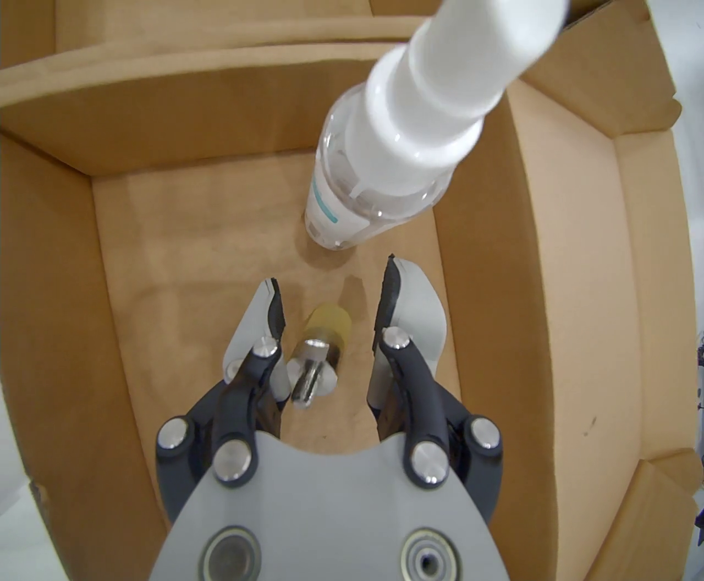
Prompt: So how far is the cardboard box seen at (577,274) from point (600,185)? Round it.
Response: Roughly 4 inches

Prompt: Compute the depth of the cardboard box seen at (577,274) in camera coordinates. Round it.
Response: Roughly 5 inches

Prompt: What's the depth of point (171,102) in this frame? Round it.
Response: Roughly 4 inches

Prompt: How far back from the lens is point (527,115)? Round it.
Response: Roughly 5 inches

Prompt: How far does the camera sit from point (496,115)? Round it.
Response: Roughly 5 inches

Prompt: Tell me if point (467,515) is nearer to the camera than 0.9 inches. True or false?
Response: False

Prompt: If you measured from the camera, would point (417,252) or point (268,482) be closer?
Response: Point (268,482)

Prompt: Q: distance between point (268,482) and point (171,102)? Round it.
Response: Roughly 6 inches

